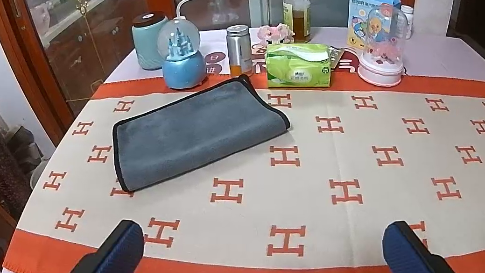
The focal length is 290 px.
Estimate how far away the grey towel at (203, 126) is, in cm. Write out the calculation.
Actual size: about 29.1 cm
Endpoints: (114, 161), (266, 103)
Size in the image = sqrt((266 - 114)^2 + (161 - 103)^2) = 163 px
Distance = focal length * actual size / size in the image = 290 * 29.1 / 163 = 51.8 cm
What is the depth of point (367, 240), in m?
0.343
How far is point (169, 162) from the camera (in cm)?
43.2
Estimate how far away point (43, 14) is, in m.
0.864
